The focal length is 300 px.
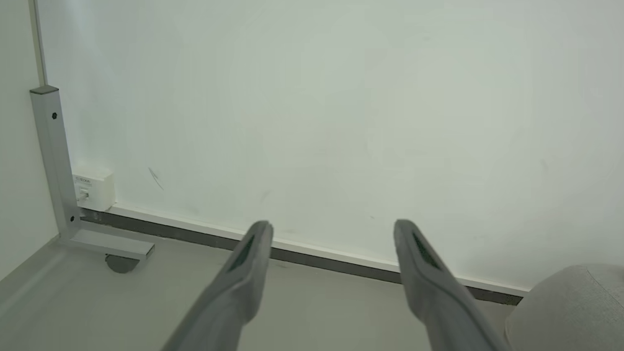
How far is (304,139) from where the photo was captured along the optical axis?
68.4cm

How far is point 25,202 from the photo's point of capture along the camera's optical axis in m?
0.53

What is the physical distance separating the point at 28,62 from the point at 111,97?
0.17m

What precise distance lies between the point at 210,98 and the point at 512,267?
2.941ft

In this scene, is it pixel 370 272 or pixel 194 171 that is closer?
pixel 194 171

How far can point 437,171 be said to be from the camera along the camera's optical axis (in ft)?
2.28

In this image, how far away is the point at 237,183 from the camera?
736mm

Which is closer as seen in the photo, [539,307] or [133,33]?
[539,307]

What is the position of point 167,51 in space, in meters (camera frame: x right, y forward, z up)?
(-0.283, 0.627, 0.244)

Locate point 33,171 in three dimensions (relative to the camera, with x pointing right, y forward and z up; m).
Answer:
(-0.493, 0.540, 0.008)

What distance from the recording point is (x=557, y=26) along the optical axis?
566 millimetres

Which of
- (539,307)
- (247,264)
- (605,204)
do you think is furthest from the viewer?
(605,204)

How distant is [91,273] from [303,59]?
0.65 meters

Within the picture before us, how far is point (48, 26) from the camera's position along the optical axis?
618 mm

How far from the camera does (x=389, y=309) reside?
2.438 feet

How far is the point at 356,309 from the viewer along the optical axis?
2.377 feet

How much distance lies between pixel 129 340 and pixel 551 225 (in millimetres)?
1002

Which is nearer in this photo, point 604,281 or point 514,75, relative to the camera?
point 604,281

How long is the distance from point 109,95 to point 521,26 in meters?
0.84

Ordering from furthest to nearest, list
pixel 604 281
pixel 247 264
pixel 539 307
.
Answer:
pixel 539 307
pixel 604 281
pixel 247 264

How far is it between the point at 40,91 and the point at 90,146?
0.715 ft

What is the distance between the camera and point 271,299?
0.70m

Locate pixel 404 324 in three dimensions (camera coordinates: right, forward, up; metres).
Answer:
(0.229, 0.706, -0.370)
